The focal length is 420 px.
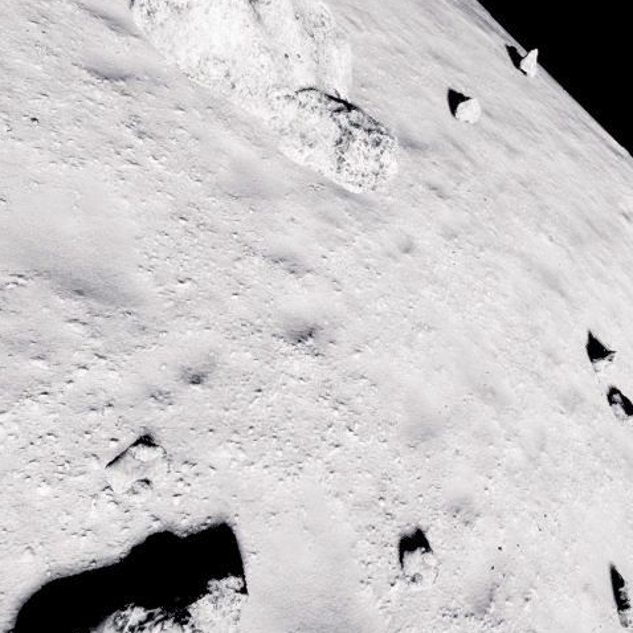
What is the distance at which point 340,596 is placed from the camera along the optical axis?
4203 millimetres

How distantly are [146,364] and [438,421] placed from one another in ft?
13.0

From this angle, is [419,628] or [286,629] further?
[419,628]

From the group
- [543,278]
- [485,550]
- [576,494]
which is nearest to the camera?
[485,550]

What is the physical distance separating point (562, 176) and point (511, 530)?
35.5 ft

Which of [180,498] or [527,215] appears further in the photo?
[527,215]

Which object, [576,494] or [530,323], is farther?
[530,323]

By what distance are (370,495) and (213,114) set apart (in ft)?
18.8

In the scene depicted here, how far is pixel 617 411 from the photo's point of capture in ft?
27.7

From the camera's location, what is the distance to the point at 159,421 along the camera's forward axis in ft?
13.6

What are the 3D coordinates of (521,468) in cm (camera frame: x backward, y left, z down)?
(-640, -331, 245)

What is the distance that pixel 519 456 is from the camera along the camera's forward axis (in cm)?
651

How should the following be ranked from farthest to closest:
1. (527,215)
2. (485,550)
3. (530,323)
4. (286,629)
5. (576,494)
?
(527,215)
(530,323)
(576,494)
(485,550)
(286,629)

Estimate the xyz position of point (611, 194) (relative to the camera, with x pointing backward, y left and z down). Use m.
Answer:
(-14.12, -10.31, -4.26)

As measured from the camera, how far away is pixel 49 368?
3.95 m

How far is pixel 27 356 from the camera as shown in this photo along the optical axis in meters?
3.91

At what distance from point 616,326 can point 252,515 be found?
10606mm

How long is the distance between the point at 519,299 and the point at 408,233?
9.61 ft

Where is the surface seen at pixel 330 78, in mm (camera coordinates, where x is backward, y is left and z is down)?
(-8039, -300, -4315)

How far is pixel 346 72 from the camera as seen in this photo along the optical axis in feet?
27.4

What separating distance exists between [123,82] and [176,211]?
203 centimetres

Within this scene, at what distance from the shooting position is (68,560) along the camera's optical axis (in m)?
3.37

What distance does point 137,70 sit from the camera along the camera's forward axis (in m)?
6.21
